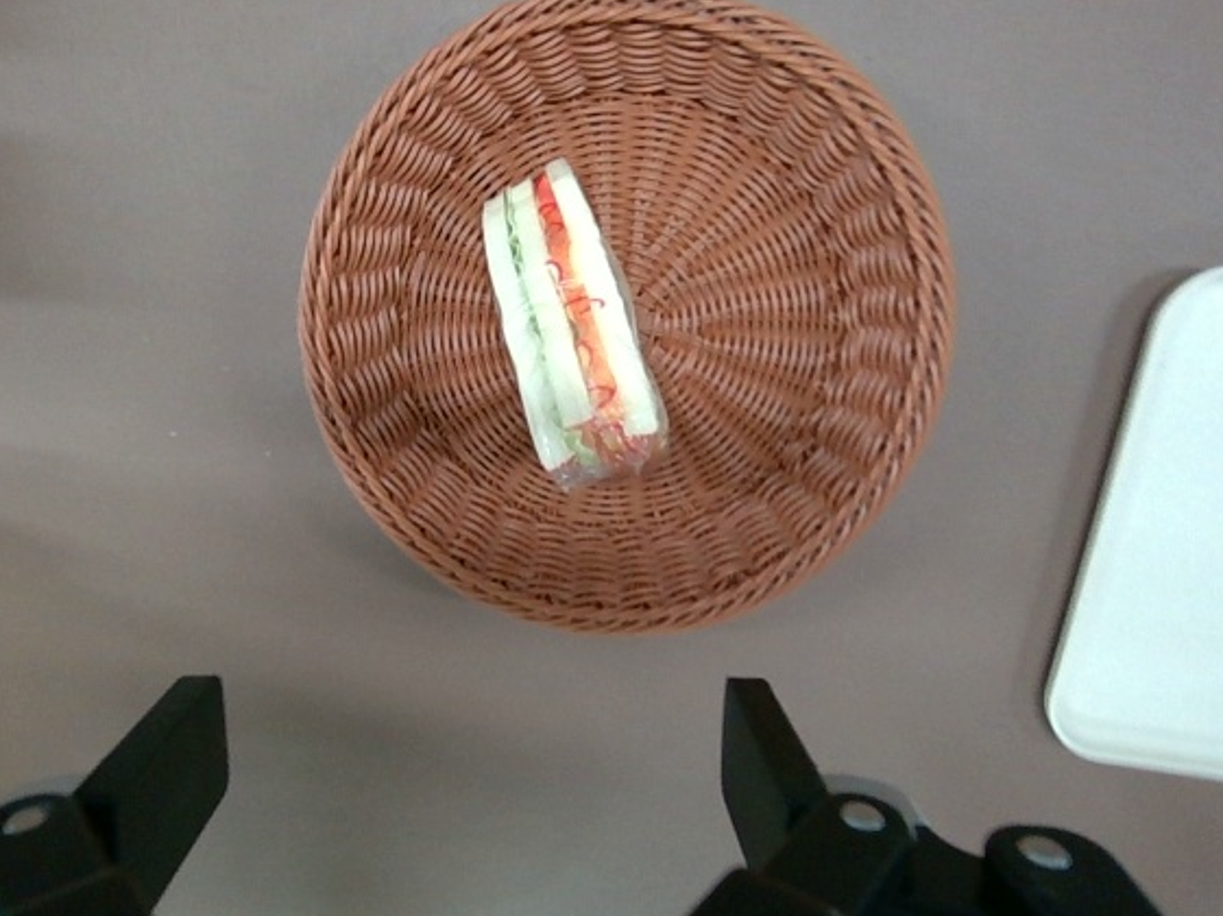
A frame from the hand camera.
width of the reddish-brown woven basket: 289 mm
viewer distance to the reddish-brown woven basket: 403 mm
